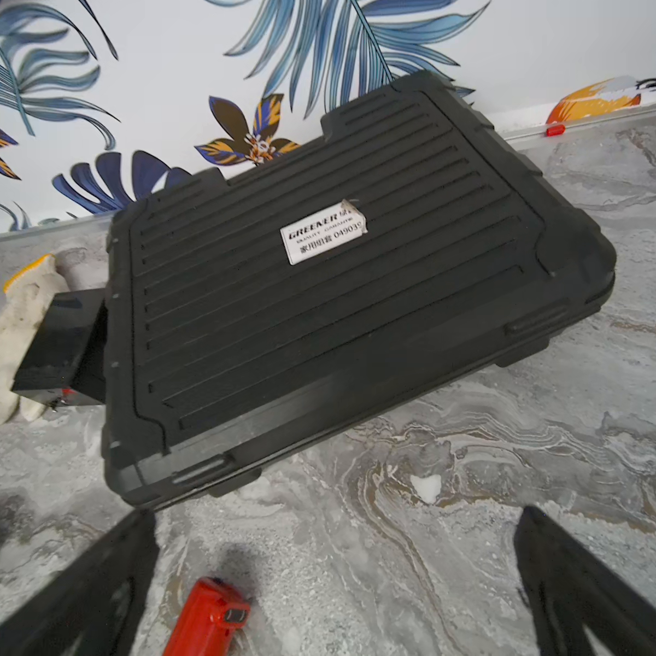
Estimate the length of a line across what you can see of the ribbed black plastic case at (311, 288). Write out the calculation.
Physical span ≈ 42.2 cm
Opposite edges: (83, 395), (546, 179)
Span in the image = sqrt((546 - 83)^2 + (395 - 179)^2) = 511 px
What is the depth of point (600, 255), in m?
0.230
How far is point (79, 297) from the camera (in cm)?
36.9
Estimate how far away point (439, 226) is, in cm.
26.7
